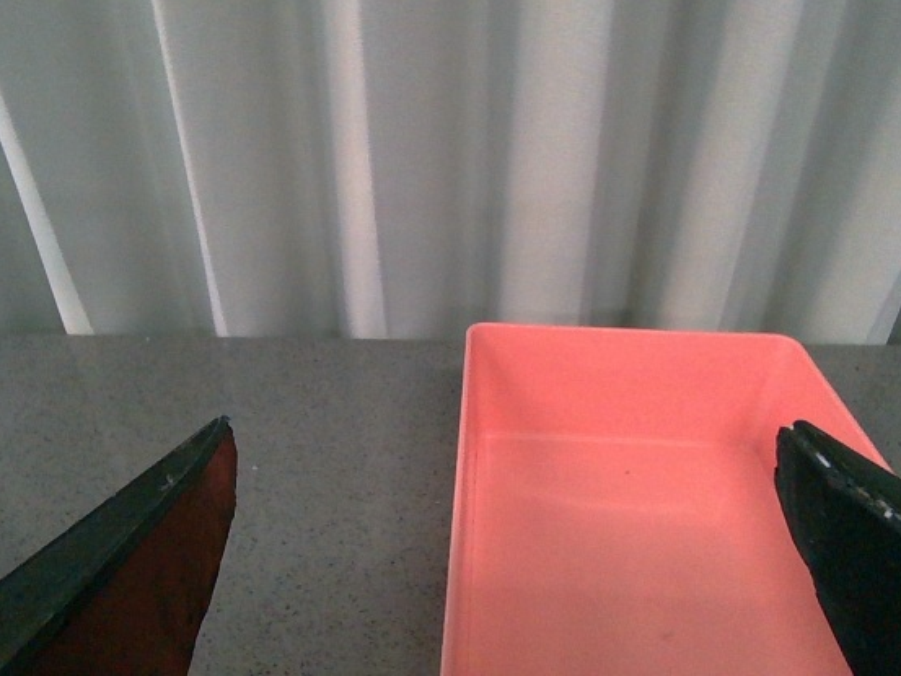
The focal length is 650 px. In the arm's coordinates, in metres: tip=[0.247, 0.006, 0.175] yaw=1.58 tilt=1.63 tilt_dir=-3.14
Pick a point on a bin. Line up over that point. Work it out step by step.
Bin: pixel (637, 385)
Going straight down, the gripper lands: below the image
Gap right in the image ~ 0.137 m
Gap up in the image ~ 0.332 m
Image right, in the arm's axes = (cos(yaw), sin(yaw)) = (cos(1.58), sin(1.58)) = (-0.009, 1.000)
Image up, in the arm's axes = (-sin(yaw), cos(yaw)) = (-1.000, -0.009)
Move = gap right * image right + gap up * image up = 0.137 * (-0.009, 1.000) + 0.332 * (-1.000, -0.009) = (-0.333, 0.134) m
Target = tip + move = (0.247, 0.006) + (-0.333, 0.134) = (-0.086, 0.140) m
Length of the move = sqrt((-0.333)**2 + 0.134**2) = 0.359 m
Lined up already (within 0.02 m)? 0.359 >= 0.02, so no
